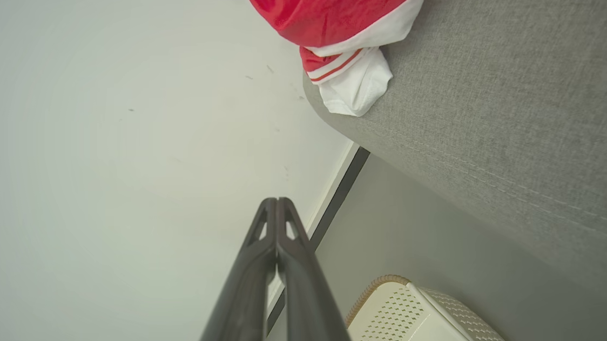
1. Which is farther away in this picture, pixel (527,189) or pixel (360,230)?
Pixel (360,230).
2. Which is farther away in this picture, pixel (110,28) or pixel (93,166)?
Pixel (93,166).
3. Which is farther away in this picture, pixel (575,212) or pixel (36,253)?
Pixel (36,253).
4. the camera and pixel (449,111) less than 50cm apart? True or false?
True.
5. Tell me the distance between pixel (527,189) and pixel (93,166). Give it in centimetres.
Approximately 72.5cm.
